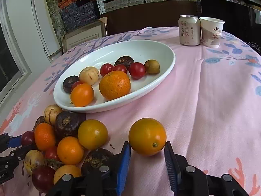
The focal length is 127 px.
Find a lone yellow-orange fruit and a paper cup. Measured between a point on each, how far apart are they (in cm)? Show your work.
Lone yellow-orange fruit: pixel (147, 136), depth: about 10.6 cm
Paper cup: pixel (212, 32), depth: about 25.5 cm
Gap in the image plane: about 28.9 cm
Depth gap = 25.5 - 10.6 = 14.9 cm
Total distance = sqrt(gap in the image plane^2 + depth gap^2) = sqrt(28.9^2 + 14.9^2) = 32.5 cm
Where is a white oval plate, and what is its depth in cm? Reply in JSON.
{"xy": [163, 76], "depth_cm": 16.7}
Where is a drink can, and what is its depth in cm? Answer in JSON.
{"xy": [189, 30], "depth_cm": 27.7}
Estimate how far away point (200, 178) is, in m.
0.07
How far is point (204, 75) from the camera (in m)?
0.21
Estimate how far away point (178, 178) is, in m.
0.07
